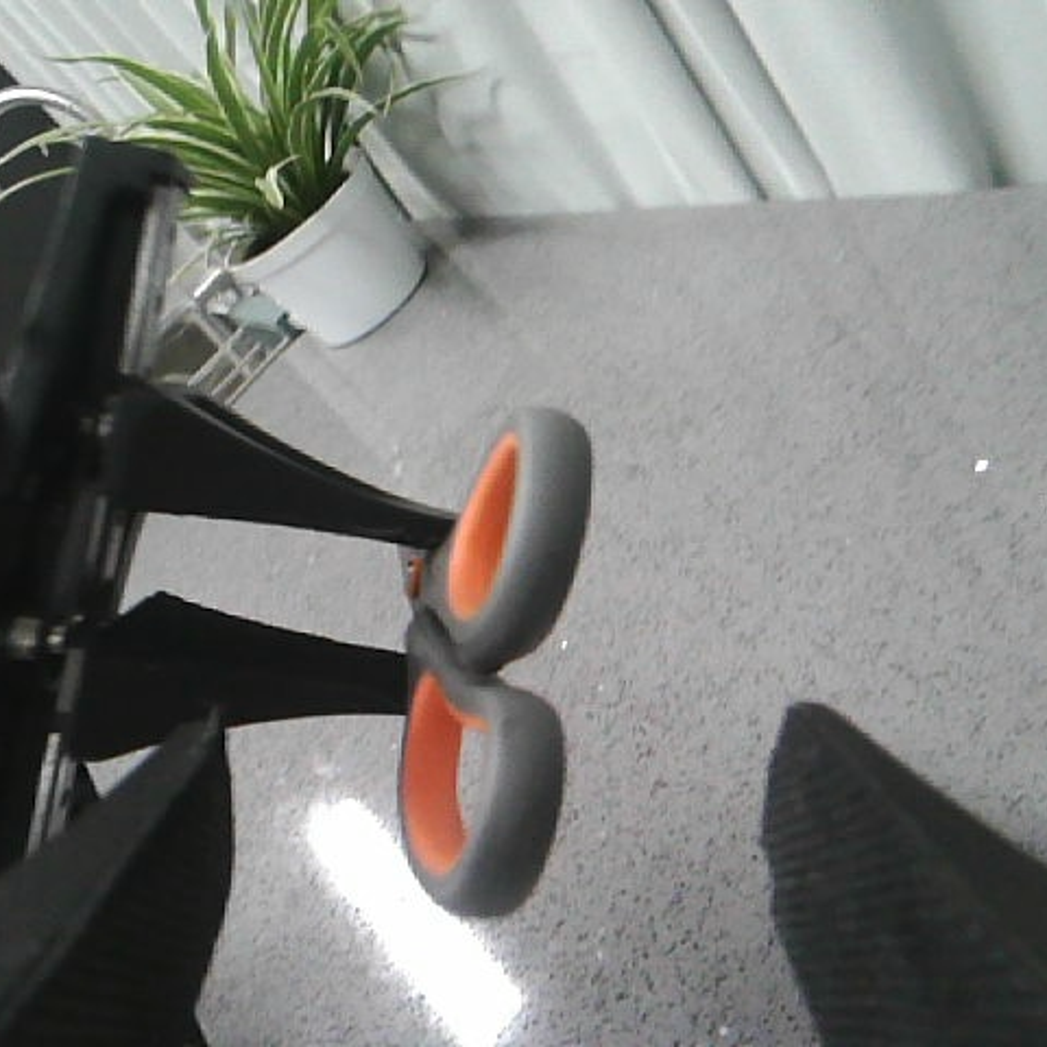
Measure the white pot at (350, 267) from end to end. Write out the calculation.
Actual size ≈ 15.3 cm
Endpoints: (286, 311), (403, 216)
Size in the image = sqrt((403 - 286)^2 + (311 - 216)^2) = 151 px
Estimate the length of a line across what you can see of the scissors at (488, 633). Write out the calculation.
Actual size ≈ 7.1 cm
Endpoints: (462, 911), (509, 421)
Size in the image = sqrt((509 - 462)^2 + (911 - 421)^2) = 492 px
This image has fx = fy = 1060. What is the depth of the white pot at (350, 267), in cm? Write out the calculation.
Depth = focal length * actual size / size in the image = 1060 * 15.3 / 151 = 107.4 cm
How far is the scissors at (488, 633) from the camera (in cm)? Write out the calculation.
Depth = focal length * actual size / size in the image = 1060 * 7.1 / 492 = 15.3 cm
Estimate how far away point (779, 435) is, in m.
0.59
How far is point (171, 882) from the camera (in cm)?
9.2
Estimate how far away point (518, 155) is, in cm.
99.7
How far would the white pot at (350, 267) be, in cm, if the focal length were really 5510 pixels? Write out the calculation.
Depth = focal length * actual size / size in the image = 5510 * 15.3 / 151 = 558.3 cm
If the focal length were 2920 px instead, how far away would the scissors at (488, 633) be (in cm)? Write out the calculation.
Depth = focal length * actual size / size in the image = 2920 * 7.1 / 492 = 42.1 cm
